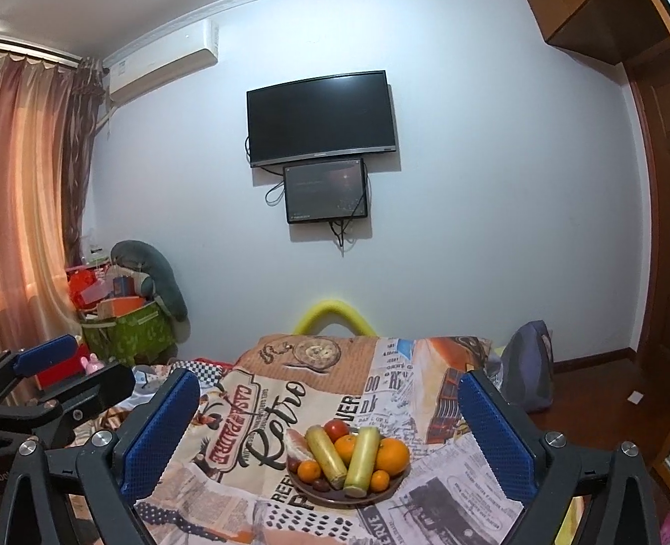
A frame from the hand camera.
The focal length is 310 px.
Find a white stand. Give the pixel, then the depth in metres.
Not in the image

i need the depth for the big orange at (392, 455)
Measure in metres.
Approximately 0.40 m

